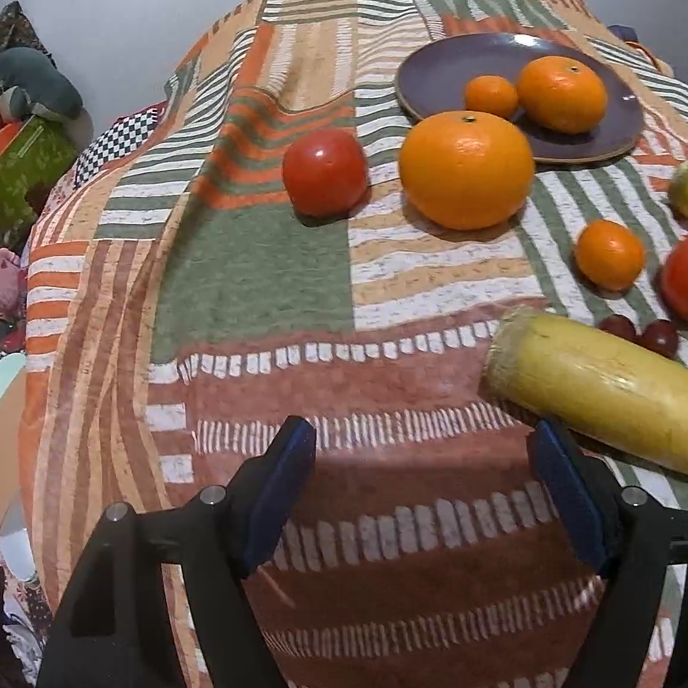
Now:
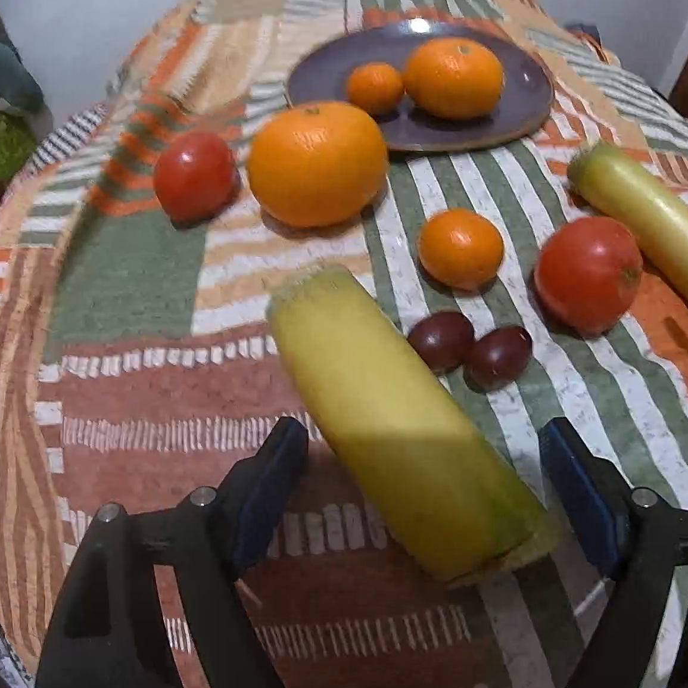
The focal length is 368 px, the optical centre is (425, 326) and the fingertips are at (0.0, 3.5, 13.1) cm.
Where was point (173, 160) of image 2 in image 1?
[304, 155]
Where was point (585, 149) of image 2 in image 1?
[681, 168]
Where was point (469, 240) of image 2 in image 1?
[623, 249]
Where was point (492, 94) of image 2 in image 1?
[600, 112]
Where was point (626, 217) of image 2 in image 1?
out of view
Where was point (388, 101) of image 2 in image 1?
[505, 112]
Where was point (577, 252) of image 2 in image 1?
out of view
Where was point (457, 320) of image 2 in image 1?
[622, 318]
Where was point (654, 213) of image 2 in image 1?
out of view
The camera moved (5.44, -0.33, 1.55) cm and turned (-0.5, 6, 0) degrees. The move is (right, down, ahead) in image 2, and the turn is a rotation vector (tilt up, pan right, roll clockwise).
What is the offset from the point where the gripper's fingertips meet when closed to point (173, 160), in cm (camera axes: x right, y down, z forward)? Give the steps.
Match in image 1: (304, 155)
Lens distortion: too large to triangulate
Depth ≈ 14.4 cm
Right of the camera ≈ -13.2 cm
Down from the camera ≈ -8.7 cm
From the fingertips = (right, down, depth) − fingertips = (-13.2, -8.7, 14.4) − (0.0, 3.5, 13.1) = (-13.2, -12.2, 1.3) cm
Between the fingers? no
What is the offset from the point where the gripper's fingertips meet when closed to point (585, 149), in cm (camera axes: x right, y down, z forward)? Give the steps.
Match in image 1: (681, 168)
Lens distortion: too large to triangulate
Depth ≈ 16.2 cm
Right of the camera ≈ 8.3 cm
Down from the camera ≈ -9.2 cm
From the fingertips = (right, down, depth) − fingertips = (8.3, -9.2, 16.2) − (0.0, 3.5, 13.1) = (8.3, -12.7, 3.1) cm
Between the fingers? no
